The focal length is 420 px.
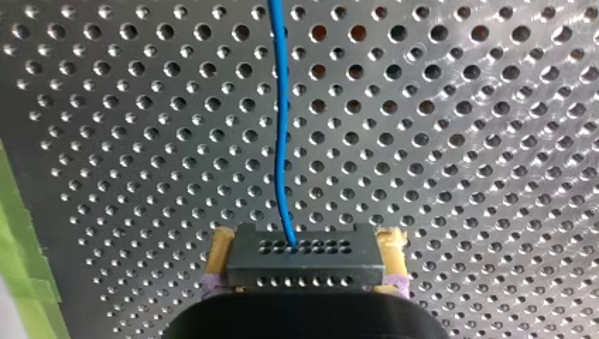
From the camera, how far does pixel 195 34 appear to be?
0.733ft

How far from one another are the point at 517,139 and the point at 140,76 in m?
0.215

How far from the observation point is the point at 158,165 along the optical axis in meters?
0.272

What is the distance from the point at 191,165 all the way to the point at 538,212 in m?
0.221

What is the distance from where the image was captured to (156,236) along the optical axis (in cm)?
30.4

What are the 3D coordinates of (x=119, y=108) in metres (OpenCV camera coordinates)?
(-0.106, -0.043, 0.250)

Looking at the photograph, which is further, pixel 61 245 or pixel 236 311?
pixel 61 245

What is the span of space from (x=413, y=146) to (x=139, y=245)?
0.205 m

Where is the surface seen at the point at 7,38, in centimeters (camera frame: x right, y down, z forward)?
(-16.0, -7.8, 23.2)

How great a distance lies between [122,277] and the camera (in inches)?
13.00

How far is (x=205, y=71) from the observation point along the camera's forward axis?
23.6 cm

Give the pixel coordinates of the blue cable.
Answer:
[280,127]

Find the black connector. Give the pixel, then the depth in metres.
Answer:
(304, 269), 0.106 metres

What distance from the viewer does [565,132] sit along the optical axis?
0.780ft

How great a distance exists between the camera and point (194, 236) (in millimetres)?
301

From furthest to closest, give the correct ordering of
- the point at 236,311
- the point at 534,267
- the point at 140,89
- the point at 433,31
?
1. the point at 534,267
2. the point at 140,89
3. the point at 433,31
4. the point at 236,311

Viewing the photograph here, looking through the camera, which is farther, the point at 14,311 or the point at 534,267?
the point at 14,311

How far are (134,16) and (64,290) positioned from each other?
0.777 feet

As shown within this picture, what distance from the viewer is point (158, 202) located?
0.286 meters
